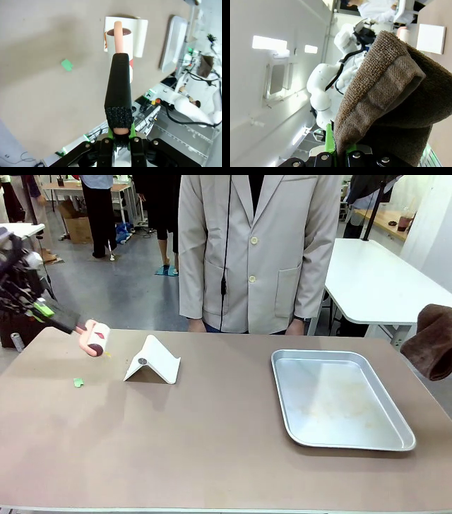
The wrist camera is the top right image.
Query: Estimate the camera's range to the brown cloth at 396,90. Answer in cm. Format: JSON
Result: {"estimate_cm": 9.5}
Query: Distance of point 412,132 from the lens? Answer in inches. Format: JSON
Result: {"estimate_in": 5.3}
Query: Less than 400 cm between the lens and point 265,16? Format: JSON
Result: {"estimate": true}
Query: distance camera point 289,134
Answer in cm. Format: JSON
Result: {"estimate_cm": 401.8}
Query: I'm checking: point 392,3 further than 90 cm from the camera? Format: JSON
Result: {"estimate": true}
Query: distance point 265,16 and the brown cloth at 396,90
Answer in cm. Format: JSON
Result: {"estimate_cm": 274.5}
